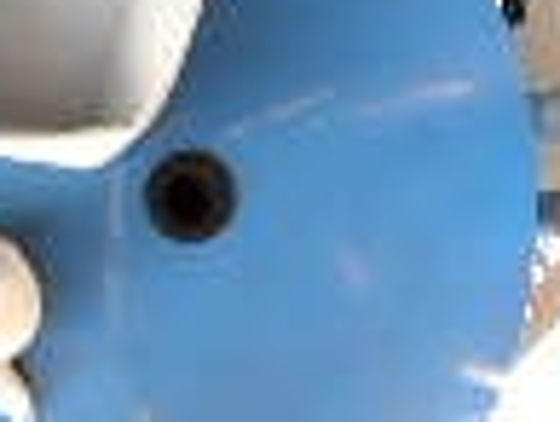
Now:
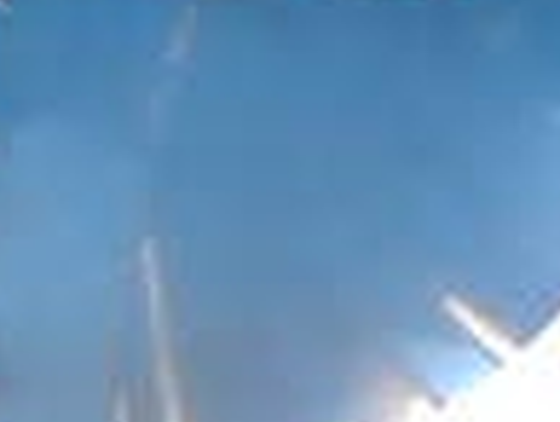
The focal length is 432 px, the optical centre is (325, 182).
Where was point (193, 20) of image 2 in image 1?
[63, 386]
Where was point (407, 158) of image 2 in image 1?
[271, 400]
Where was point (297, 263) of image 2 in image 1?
out of view
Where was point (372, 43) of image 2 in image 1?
[203, 340]
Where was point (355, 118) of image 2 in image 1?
[213, 396]
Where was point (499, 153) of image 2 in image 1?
[355, 352]
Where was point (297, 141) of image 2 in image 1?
out of view
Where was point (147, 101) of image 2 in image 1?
out of view
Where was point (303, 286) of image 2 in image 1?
out of view
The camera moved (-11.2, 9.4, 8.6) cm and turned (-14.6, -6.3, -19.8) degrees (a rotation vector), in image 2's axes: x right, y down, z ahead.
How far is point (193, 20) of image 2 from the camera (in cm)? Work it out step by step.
Same point in image 1: (63, 386)
Lens distortion: too large to triangulate
Depth by eye: about 21.8 cm
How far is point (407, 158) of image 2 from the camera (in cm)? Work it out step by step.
Same point in image 1: (271, 400)
Lens distortion: too large to triangulate
Depth by eye: about 31.2 cm
